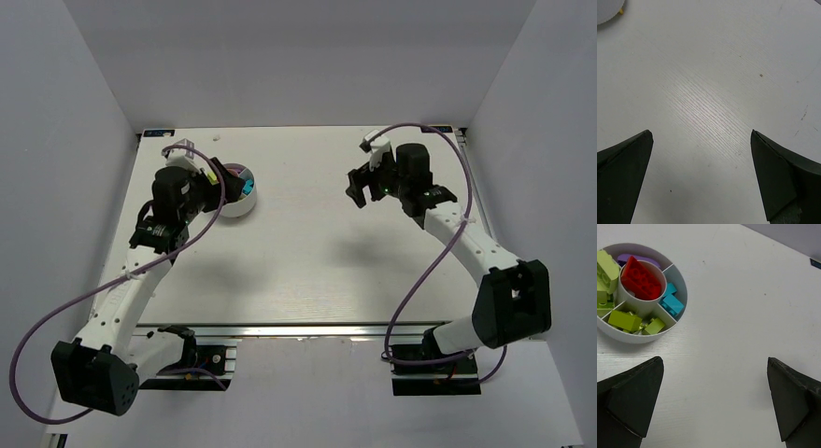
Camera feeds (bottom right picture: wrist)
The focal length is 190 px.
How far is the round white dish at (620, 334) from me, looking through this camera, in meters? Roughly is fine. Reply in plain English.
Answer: Relative to the camera, the round white dish at (620, 334) sits at a depth of 0.27 m.
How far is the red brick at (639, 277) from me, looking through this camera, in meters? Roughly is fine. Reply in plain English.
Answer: Relative to the camera, the red brick at (639, 277) sits at a depth of 0.25 m.
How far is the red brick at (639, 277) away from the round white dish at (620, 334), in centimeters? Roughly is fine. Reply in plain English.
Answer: The distance separating the red brick at (639, 277) and the round white dish at (620, 334) is roughly 9 cm.
